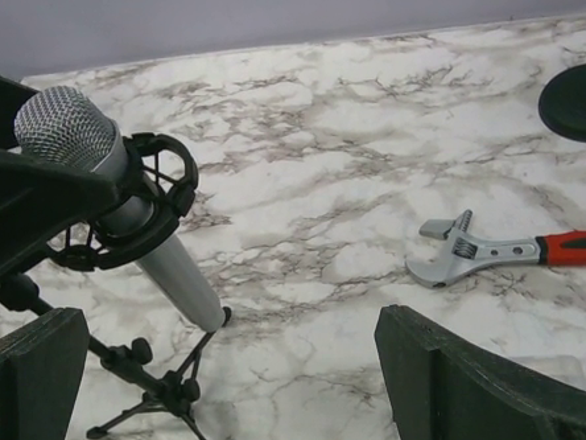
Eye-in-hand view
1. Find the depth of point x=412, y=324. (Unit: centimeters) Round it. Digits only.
12
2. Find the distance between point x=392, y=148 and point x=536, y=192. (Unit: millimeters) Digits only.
168
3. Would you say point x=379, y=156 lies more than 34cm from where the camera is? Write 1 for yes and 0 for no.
1
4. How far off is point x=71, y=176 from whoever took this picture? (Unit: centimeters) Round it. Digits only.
21
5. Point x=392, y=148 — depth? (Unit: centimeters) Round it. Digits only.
65
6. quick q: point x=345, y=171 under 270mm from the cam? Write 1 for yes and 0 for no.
0
